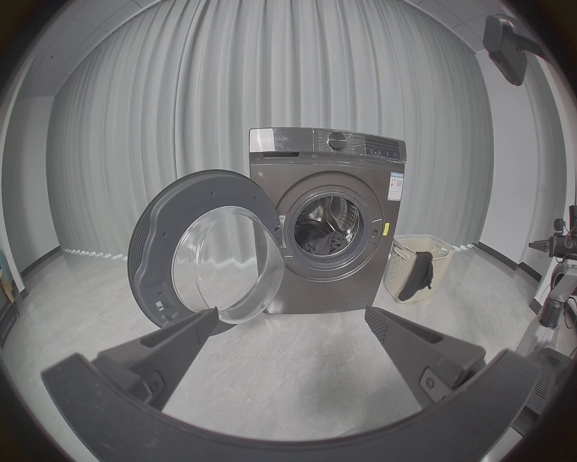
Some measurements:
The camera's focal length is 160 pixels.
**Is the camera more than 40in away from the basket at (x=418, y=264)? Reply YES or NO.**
NO

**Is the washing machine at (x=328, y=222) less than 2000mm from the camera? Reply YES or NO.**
YES

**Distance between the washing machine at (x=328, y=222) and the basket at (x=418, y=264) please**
I'd say 54.3cm.

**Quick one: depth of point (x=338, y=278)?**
Its depth is about 67.5cm.

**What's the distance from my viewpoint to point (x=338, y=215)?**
That's 88.9cm.

